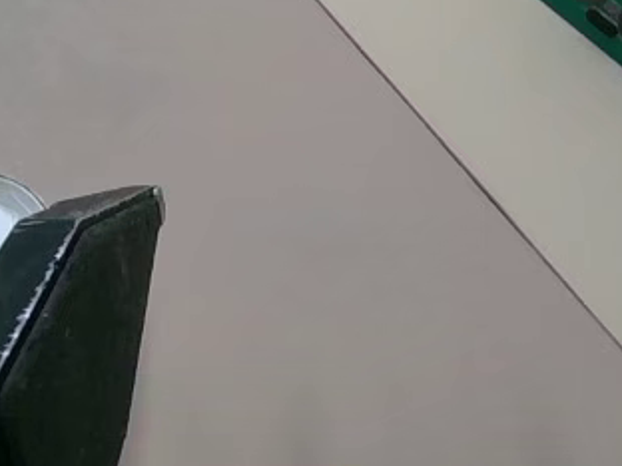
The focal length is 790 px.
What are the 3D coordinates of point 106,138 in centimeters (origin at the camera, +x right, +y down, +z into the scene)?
(-8.4, -3.9, 32.6)

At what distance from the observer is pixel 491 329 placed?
0.310 m

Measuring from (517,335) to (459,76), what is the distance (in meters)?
0.140

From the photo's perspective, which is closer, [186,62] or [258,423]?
[258,423]

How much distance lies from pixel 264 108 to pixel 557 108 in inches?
5.84

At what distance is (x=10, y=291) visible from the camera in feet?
0.223

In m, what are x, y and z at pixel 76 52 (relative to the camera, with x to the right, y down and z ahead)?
(-0.103, -0.080, 0.348)

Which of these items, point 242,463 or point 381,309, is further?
point 381,309

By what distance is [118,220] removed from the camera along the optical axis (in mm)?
87

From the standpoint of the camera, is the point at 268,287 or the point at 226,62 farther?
the point at 226,62

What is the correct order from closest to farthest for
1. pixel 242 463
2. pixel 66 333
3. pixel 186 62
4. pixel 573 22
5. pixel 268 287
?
pixel 66 333
pixel 242 463
pixel 268 287
pixel 186 62
pixel 573 22

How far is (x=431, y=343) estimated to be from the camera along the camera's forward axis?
302 millimetres

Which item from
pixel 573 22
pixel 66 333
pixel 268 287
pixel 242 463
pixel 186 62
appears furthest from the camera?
pixel 573 22

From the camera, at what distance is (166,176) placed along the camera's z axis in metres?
0.321

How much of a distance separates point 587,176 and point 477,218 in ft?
0.216

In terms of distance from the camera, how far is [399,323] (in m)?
0.304

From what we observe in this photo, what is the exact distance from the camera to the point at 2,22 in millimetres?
349

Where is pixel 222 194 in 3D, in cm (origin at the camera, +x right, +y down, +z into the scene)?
(-3.5, -1.6, 32.1)

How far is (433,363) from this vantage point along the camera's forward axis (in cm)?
29.7

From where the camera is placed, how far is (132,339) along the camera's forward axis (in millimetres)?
93

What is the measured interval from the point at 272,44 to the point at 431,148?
0.092 meters

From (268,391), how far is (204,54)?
0.539 feet

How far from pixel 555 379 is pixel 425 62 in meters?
0.168
